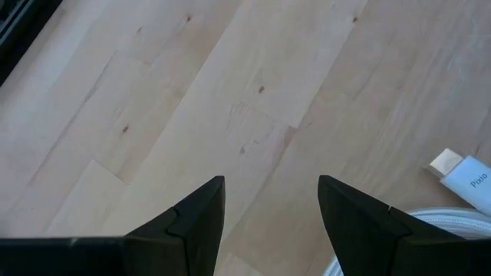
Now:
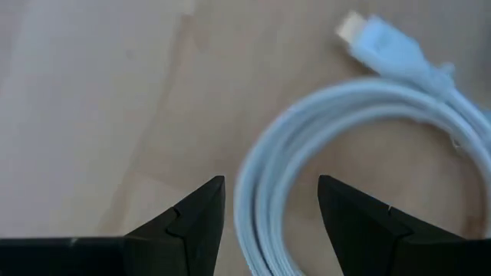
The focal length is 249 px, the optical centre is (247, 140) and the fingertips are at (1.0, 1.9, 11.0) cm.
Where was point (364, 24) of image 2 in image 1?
[459, 161]
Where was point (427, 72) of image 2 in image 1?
out of view
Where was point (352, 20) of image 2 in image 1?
[446, 155]
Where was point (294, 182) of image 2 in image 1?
out of view
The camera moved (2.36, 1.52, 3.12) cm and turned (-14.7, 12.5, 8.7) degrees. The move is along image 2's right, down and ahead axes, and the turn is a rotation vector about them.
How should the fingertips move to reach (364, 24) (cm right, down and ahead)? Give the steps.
Same point in image 1: (459, 161)
Lens distortion: small
Corrected for the turn = (459, 161) rotated by (14.7, -12.5, -8.7) degrees = (379, 73)
Disparity in y = 73 - 24 = 49 px
Pixels from centre = 73 - 140 = -67 px
Depth = (focal length * move down - pixels from centre * move ahead) / disparity = (249 * 1.52 - (-67) * 3.12) / 49 = (378.48 - (-209.04)) / 49 = 587.52 / 49 = 12.0 cm
Right of the camera = (x - centre x) * depth / focal length = (364 - 247) * 12.0 / 249 = 5.6 cm
Down from the camera = (y - centre y) * depth / focal length = (24 - 140) * 12.0 / 249 = -5.6 cm
From the fingertips = (right, down, depth) - fingertips = (5.6, -5.6, 12.0) - (1.0, 1.9, 11.0) = (4.6, -7.5, 1.0) cm
Between the fingers? no
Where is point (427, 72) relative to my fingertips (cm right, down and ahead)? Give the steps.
Same point in image 1: out of view, so can't triangulate
Estimated depth ~ 11.9 cm
Right of the camera = (x - centre x) * depth / focal length = (427 - 247) * 11.9 / 249 = 8.6 cm
Down from the camera = (y - centre y) * depth / focal length = (72 - 140) * 11.9 / 249 = -3.2 cm
From the fingertips = (right, down, depth) - fingertips = (8.6, -3.2, 11.9) - (1.0, 1.9, 11.0) = (7.6, -5.1, 0.9) cm
Between the fingers? no
